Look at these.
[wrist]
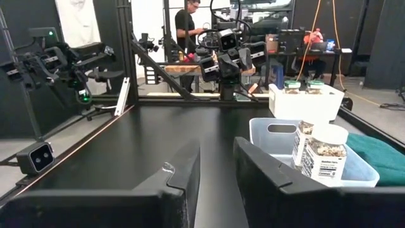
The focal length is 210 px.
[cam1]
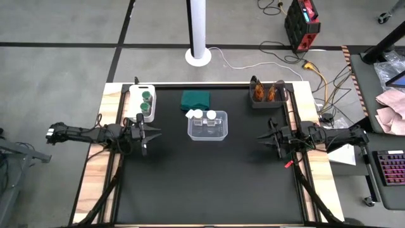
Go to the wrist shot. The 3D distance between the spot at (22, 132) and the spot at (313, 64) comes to 4.42 m.
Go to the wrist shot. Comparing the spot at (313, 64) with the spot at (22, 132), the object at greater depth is the spot at (313, 64).
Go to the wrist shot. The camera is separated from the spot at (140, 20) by 2.80 m.
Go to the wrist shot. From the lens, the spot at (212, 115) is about 0.66 m away.
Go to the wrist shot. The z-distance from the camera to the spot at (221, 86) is 0.75 m.
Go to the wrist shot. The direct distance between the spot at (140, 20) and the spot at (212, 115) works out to 2.63 m.
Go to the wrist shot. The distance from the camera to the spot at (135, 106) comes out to 0.79 m.
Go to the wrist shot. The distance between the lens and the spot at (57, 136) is 2.47 m.
